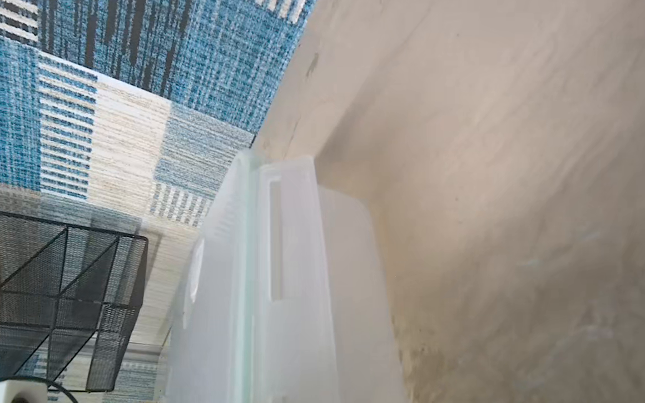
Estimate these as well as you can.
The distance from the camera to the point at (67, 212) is 56 centimeters.
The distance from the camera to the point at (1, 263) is 61 centimeters.
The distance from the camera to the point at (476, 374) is 12 centimeters.
